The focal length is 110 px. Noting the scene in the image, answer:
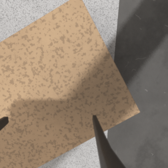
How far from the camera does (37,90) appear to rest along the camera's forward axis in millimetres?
138

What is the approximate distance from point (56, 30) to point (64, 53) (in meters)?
0.027

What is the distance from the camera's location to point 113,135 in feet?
0.718

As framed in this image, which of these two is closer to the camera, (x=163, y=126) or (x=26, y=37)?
(x=26, y=37)

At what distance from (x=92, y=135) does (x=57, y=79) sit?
0.277ft

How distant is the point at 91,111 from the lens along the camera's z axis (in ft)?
0.471

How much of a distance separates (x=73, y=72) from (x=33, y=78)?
0.160 feet

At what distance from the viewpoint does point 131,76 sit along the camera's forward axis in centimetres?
20.4

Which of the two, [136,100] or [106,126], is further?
[136,100]

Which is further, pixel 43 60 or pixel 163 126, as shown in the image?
pixel 163 126

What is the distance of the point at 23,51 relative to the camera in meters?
0.131

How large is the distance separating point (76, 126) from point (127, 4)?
0.203m

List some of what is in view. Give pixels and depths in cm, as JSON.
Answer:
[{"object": "box", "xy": [57, 87], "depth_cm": 13.8}]

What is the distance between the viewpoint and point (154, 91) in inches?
8.22

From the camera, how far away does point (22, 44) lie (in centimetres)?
13.0

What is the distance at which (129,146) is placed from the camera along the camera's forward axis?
0.732 feet

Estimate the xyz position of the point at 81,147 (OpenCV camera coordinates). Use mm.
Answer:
(-4, 122, 220)

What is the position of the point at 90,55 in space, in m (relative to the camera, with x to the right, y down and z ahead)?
(0.007, -0.033, 0.134)
